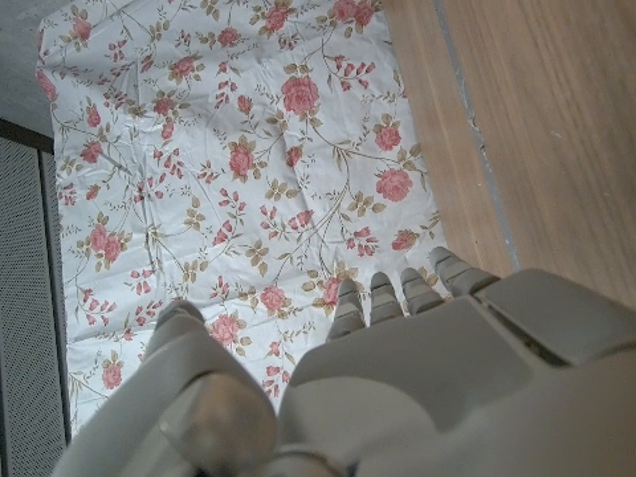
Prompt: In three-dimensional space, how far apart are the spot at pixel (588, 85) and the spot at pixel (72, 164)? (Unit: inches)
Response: 38.9

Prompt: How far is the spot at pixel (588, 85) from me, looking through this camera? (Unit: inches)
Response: 4.9

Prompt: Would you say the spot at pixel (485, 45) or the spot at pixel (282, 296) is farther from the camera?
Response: spot at pixel (282, 296)

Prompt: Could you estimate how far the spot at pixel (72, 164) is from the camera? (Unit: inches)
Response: 31.1

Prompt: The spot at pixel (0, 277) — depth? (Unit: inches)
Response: 47.8

